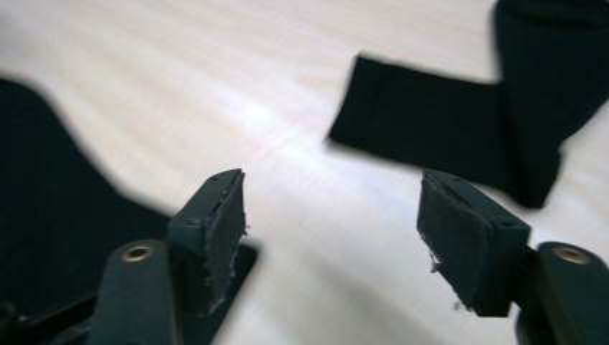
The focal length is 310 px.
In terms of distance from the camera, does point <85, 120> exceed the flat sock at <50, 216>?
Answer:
yes
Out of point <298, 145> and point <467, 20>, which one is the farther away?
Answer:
point <467, 20>
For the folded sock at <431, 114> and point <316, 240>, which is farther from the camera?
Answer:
the folded sock at <431, 114>
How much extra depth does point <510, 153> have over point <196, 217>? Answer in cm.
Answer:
approx. 9.9 cm
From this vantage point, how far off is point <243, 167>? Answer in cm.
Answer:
approx. 18.3 cm
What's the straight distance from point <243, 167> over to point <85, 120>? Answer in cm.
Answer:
approx. 12.2 cm
